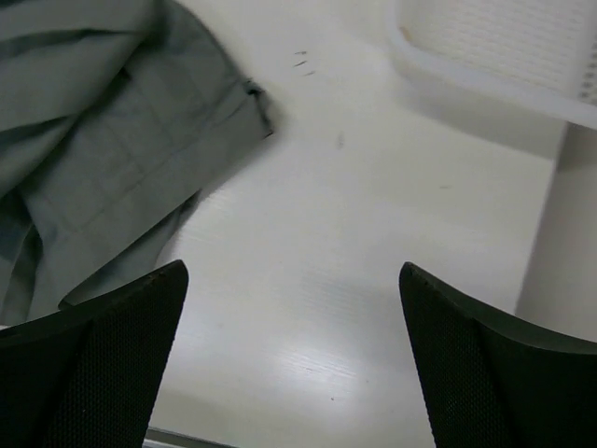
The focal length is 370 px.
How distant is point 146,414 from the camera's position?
0.113m

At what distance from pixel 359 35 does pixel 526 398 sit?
1.274 ft

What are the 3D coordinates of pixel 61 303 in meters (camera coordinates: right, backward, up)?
(-0.231, -0.340, -0.077)

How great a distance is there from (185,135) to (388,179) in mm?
209

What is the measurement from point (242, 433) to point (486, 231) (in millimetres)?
333

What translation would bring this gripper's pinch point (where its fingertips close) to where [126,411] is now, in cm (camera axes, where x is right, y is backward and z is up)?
(-4.4, 5.0, -3.3)

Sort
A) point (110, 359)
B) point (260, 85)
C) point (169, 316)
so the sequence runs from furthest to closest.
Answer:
point (260, 85)
point (169, 316)
point (110, 359)

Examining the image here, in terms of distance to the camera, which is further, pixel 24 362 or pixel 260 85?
pixel 260 85

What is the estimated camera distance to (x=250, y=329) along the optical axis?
375 mm

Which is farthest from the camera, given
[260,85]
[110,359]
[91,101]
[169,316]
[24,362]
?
[260,85]

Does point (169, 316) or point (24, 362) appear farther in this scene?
point (169, 316)

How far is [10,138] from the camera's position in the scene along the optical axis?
30.1cm

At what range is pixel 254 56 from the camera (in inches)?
14.65

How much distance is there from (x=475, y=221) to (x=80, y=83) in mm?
401

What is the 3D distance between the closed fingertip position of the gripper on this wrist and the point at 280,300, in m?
0.236

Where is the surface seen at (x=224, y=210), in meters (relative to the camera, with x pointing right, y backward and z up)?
(-0.084, -0.372, 0.011)

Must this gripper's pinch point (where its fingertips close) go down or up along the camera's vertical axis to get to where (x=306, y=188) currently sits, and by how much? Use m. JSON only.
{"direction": "up", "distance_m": 0.053}

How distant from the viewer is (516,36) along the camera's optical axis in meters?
0.379

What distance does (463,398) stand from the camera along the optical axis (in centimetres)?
8.7

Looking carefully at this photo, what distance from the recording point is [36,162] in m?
0.314

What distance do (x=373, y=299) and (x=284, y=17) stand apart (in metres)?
0.306

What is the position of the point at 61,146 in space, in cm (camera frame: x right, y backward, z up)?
(-22.5, -33.1, 6.9)

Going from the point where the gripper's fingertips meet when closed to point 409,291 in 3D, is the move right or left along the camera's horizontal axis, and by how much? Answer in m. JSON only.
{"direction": "right", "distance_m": 0.043}

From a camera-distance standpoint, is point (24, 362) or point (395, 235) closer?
point (24, 362)

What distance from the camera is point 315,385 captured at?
0.379 metres

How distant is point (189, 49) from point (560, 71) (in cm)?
38.2

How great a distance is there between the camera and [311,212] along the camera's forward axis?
1.238ft
